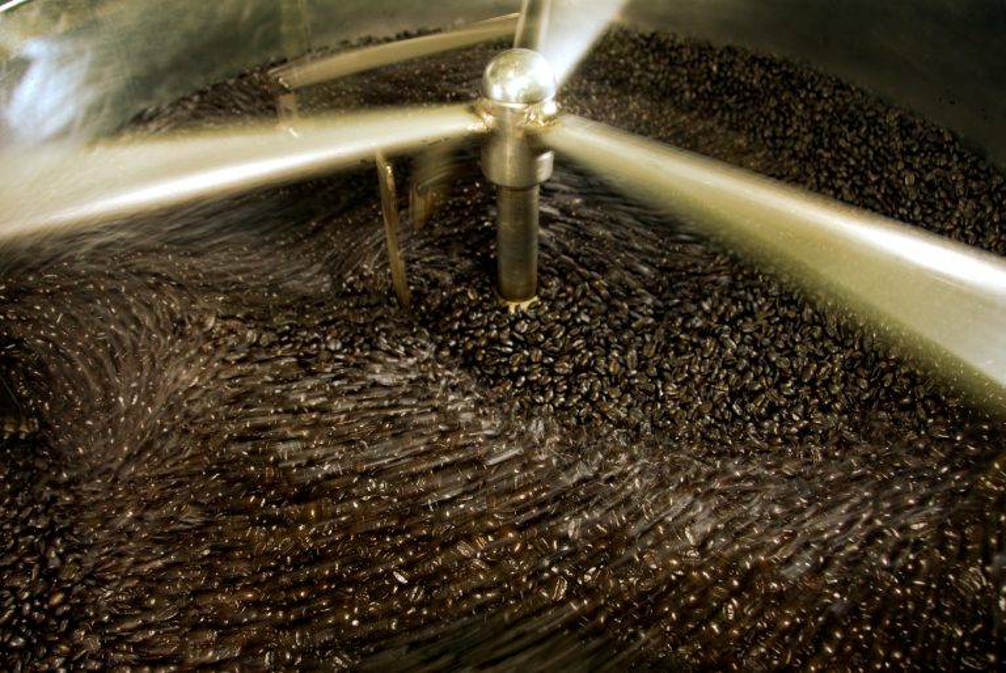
Q: In the real world, how wide is the domed metal cap, in mm?
A: Something like 57 mm.
